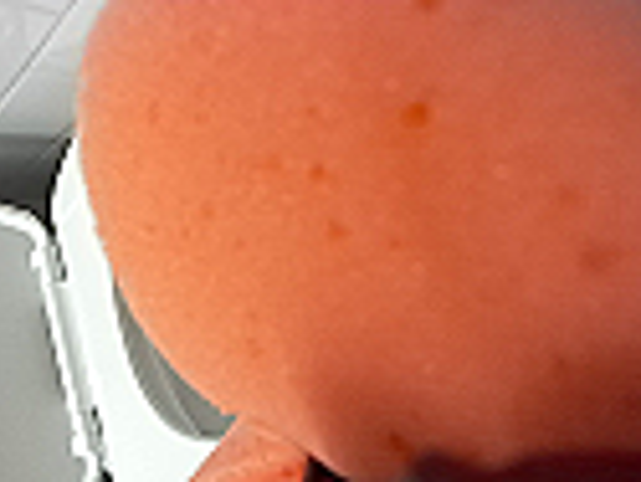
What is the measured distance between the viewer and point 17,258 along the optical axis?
1.439 ft

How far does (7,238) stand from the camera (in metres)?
0.437

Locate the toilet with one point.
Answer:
(84, 387)

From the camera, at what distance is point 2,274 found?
429mm

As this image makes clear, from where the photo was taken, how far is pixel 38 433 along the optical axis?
0.416 metres

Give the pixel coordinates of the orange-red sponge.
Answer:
(423,233)
